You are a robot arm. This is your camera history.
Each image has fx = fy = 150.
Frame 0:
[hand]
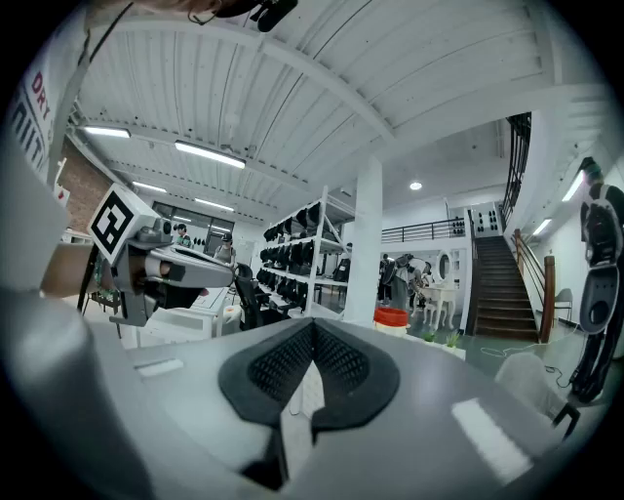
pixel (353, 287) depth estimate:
1.49 metres
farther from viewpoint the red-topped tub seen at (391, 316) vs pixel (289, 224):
Pixel (289, 224)
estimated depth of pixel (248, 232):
5.61 metres
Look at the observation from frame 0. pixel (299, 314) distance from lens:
1.44 metres
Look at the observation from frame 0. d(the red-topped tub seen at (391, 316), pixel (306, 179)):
2.85 metres
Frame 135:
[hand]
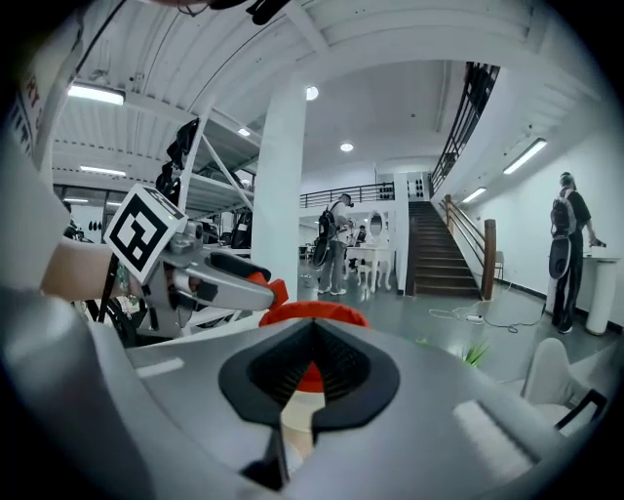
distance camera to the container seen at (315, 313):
0.30 metres
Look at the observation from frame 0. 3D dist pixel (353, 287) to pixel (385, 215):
6.39 metres
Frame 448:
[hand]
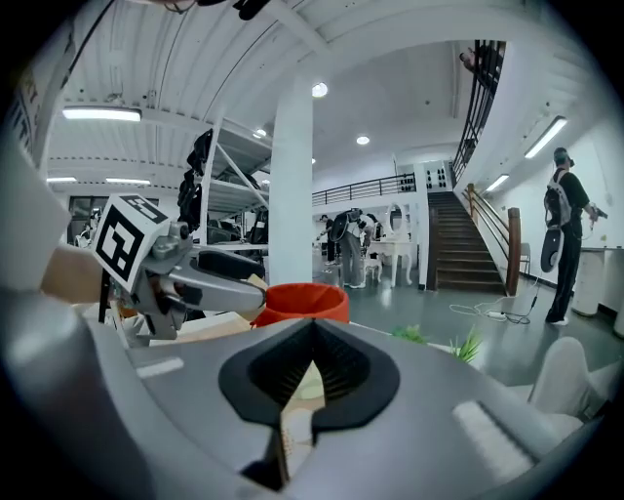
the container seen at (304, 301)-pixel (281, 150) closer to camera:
The container seen at (304, 301)
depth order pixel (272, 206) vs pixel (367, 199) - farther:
Pixel (367, 199)
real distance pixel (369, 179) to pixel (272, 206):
6.28 metres
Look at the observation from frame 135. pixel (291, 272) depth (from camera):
1.02 metres
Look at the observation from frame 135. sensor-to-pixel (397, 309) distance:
1.69 metres
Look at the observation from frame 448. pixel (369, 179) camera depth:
5.99 metres
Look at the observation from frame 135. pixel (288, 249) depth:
0.98 metres
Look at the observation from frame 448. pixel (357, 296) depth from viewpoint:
2.00 metres
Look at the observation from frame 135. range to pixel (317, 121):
4.30 metres
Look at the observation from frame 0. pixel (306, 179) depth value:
2.85 metres
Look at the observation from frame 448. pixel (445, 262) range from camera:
2.19 metres
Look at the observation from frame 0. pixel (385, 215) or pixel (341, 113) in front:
Pixel (341, 113)
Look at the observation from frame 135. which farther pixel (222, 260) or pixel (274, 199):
Pixel (274, 199)
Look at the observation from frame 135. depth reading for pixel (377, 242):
2.73 metres
